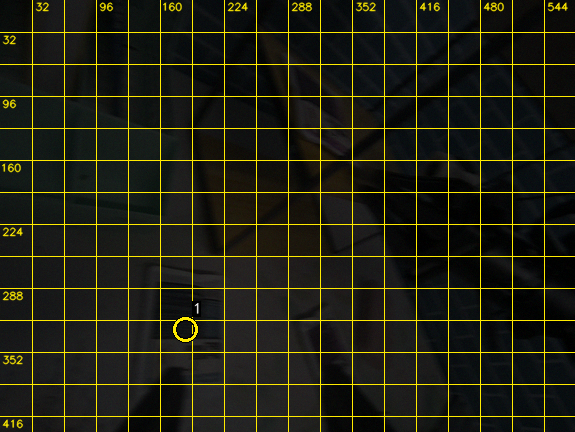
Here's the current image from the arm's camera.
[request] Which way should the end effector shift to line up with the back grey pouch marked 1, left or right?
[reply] Left.
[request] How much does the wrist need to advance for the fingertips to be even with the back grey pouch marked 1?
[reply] 4.8 inches.
